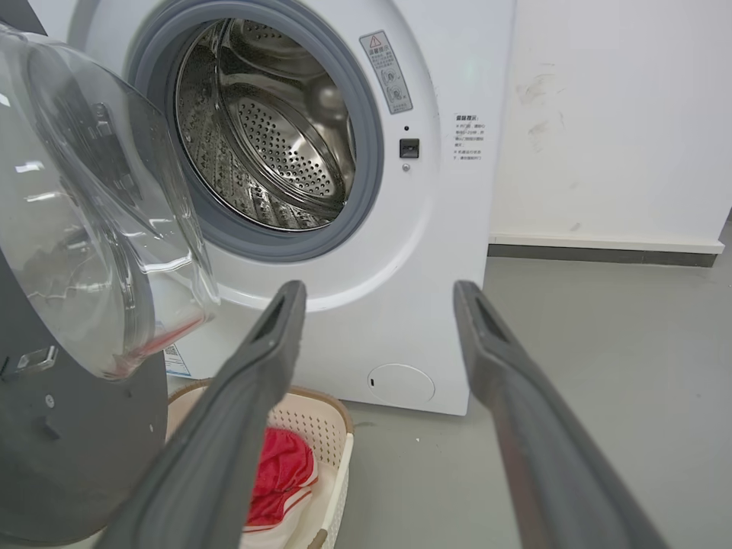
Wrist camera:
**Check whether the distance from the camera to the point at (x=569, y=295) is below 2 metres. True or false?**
True

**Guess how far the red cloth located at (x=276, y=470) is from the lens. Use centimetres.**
Approximately 55.5 centimetres.

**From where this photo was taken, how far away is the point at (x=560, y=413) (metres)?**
Estimated at 0.069 metres.

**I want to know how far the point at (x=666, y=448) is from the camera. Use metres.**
Roughly 0.609 metres from the viewpoint.

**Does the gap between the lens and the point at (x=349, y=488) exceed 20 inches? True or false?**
True

